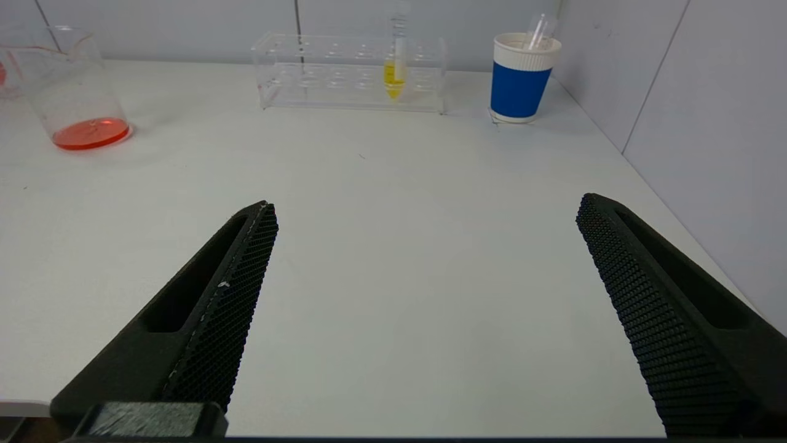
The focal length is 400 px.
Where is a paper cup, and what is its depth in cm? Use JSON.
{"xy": [523, 65], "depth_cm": 45.1}
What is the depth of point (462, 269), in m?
0.302
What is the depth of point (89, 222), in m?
0.329
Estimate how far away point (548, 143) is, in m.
0.466
